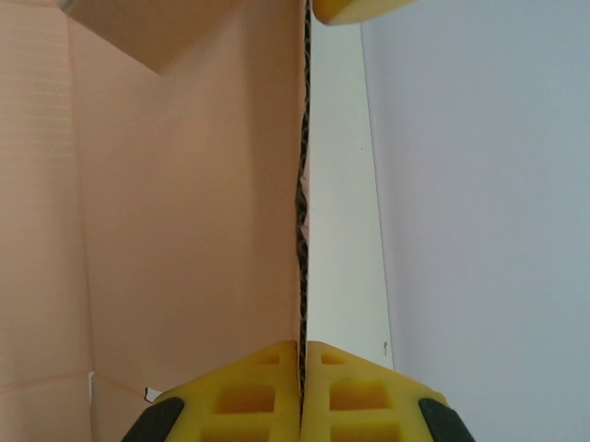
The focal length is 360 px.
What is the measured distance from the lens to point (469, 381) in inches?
19.73

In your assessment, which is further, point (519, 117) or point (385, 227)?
point (385, 227)

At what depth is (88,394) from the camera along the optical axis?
0.424ft

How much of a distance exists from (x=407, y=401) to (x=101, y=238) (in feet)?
0.358

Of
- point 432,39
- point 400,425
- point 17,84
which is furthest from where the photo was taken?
point 432,39

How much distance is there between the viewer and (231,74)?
96mm

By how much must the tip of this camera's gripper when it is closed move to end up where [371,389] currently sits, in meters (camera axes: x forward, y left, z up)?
(-0.023, -0.014, 0.003)

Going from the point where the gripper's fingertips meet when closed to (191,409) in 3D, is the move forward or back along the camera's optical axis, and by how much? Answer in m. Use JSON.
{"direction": "back", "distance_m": 0.033}

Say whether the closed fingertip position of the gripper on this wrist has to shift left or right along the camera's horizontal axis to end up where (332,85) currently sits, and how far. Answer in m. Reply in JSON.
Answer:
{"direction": "right", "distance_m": 0.036}

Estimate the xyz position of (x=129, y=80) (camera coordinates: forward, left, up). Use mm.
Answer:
(112, 53, 44)

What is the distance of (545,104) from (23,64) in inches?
18.72

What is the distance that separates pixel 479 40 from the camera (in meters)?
0.433

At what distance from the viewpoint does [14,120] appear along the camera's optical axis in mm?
114

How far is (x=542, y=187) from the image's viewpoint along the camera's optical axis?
1.366 ft

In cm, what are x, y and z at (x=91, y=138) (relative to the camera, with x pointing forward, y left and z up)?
(12.1, 7.0, 2.8)

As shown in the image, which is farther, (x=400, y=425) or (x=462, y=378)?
(x=462, y=378)

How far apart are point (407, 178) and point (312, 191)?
0.229m

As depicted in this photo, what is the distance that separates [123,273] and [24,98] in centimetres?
6.5

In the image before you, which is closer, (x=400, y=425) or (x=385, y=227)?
(x=400, y=425)

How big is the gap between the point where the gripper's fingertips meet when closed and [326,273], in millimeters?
257

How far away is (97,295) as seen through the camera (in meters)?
0.127

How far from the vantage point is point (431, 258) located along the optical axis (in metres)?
0.507

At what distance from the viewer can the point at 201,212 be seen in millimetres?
107

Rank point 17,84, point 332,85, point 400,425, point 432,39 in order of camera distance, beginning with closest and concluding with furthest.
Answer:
point 400,425 → point 17,84 → point 332,85 → point 432,39

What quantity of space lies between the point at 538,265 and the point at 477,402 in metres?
0.216

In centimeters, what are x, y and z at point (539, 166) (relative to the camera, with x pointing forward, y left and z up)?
(41.5, -28.2, 6.3)

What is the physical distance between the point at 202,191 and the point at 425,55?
18.31 inches
